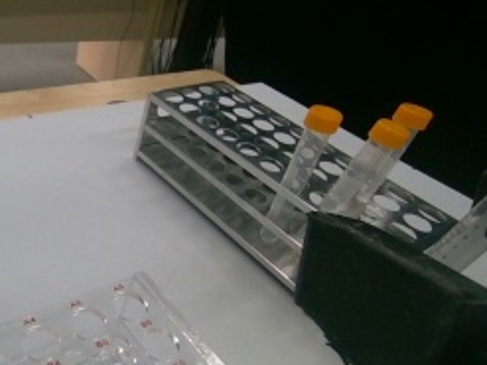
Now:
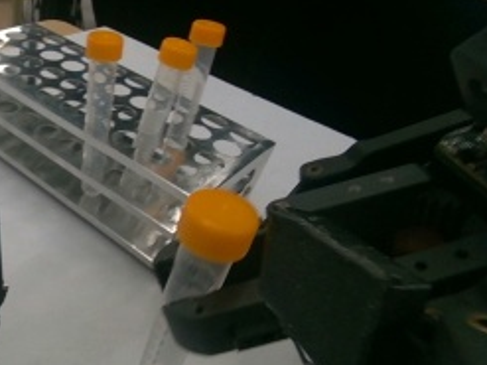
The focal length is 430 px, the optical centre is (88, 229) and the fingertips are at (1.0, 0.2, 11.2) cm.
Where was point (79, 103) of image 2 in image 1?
[274, 161]
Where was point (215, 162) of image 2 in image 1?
[407, 234]
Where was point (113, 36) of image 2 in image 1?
[331, 112]
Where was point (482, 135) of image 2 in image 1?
out of view
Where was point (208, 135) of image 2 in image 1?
[397, 207]
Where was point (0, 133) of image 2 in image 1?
[189, 174]
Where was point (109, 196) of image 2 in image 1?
[292, 245]
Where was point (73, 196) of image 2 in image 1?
[249, 238]
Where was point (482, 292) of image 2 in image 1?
out of view
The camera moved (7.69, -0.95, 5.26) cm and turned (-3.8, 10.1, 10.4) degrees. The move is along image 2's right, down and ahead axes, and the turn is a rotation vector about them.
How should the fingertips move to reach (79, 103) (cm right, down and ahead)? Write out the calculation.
Same point in image 1: (274, 161)
Lens distortion: small
With the camera's turn undone = (274, 161) rotated by (3.8, -10.1, -10.4) degrees = (175, 111)
Disparity in x = 175 - 79 = 96 px
Pixels from centre = 175 - 88 = 87 px
Depth = (focal length * move right - pixels from centre * move ahead) / disparity = (430 * 7.69 - 87 * 5.26) / 96 = (3306.7 - 457.62) / 96 = 2849.08 / 96 = 29.7 cm
Right of the camera = (x - centre x) * depth / focal length = (79 - 88) * 29.7 / 430 = -0.6 cm
Down from the camera = (y - centre y) * depth / focal length = (103 - 229) * 29.7 / 430 = -8.7 cm
Offset = (right, down, depth) - fingertips = (-0.6, -8.7, 29.7) - (1.0, 0.2, 11.2) = (-1.6, -8.9, 18.5) cm
Between the fingers? no
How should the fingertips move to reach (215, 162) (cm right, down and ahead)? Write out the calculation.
Same point in image 1: (407, 234)
Lens distortion: small
With the camera's turn undone = (407, 234) rotated by (3.8, -10.1, -10.4) degrees = (298, 161)
Disparity in x = 298 - 215 = 83 px
Pixels from centre = 298 - 88 = 210 px
Depth = (focal length * move right - pixels from centre * move ahead) / disparity = (430 * 7.69 - 210 * 5.26) / 83 = (3306.7 - 1104.6) / 83 = 2202.1 / 83 = 26.5 cm
Right of the camera = (x - centre x) * depth / focal length = (215 - 88) * 26.5 / 430 = 7.8 cm
Down from the camera = (y - centre y) * depth / focal length = (162 - 229) * 26.5 / 430 = -4.1 cm
Offset = (right, down, depth) - fingertips = (7.8, -4.1, 26.5) - (1.0, 0.2, 11.2) = (6.8, -4.3, 15.3) cm
Between the fingers? no
